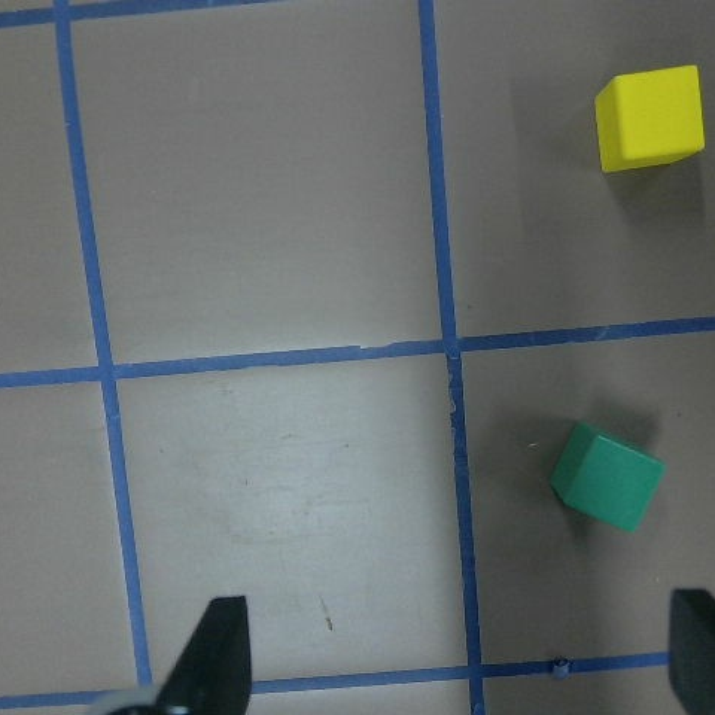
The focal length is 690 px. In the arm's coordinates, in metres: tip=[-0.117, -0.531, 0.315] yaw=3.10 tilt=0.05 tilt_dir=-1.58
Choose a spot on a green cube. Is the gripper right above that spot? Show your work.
Green cube: at (602, 475)
Where the gripper would land: (422, 412)
Gap right in the picture ~ 0.112 m
Gap up in the picture ~ -0.035 m
Picture right, in the arm's axes = (cos(yaw), sin(yaw)) = (cos(3.10), sin(3.10)) = (-0.999, 0.042)
Picture up, in the arm's axes = (-sin(yaw), cos(yaw)) = (-0.042, -0.999)
Move = gap right * picture right + gap up * picture up = 0.112 * (-0.999, 0.042) + (-0.035) * (-0.042, -0.999) = (-0.110, 0.040) m
Goal = tip + move = (-0.117, -0.531) + (-0.110, 0.040) = (-0.227, -0.491) m
Length of the move = sqrt((-0.110)**2 + 0.040**2) = 0.117 m
Lined up (within 0.02 m)? 0.117 >= 0.02, so no
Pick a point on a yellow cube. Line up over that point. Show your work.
Yellow cube: at (650, 118)
Where the gripper would land: (422, 412)
Gap right in the picture ~ 0.139 m
Gap up in the picture ~ 0.183 m
Picture right, in the arm's axes = (cos(yaw), sin(yaw)) = (cos(3.10), sin(3.10)) = (-0.999, 0.042)
Picture up, in the arm's axes = (-sin(yaw), cos(yaw)) = (-0.042, -0.999)
Move = gap right * picture right + gap up * picture up = 0.139 * (-0.999, 0.042) + 0.183 * (-0.042, -0.999) = (-0.147, -0.177) m
Goal = tip + move = (-0.117, -0.531) + (-0.147, -0.177) = (-0.264, -0.708) m
Length of the move = sqrt((-0.147)**2 + (-0.177)**2) = 0.230 m
Lined up before moving (within 0.02 m)? 0.230 >= 0.02, so no
